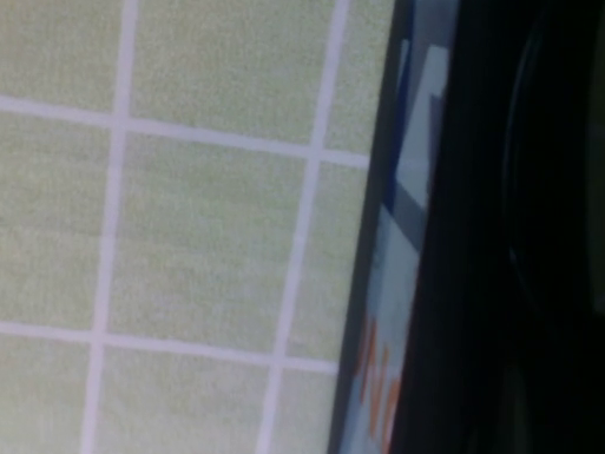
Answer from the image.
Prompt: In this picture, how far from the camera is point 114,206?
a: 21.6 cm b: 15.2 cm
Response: b

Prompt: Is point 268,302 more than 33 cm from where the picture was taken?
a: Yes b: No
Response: b

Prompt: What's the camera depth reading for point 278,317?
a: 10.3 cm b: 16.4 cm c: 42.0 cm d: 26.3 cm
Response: b

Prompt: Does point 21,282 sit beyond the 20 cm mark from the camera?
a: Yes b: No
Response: b

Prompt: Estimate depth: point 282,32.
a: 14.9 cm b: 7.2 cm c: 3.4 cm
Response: a

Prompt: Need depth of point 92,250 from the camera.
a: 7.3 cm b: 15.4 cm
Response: b

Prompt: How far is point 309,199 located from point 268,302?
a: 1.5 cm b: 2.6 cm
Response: b

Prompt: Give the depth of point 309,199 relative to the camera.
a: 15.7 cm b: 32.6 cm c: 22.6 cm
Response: a

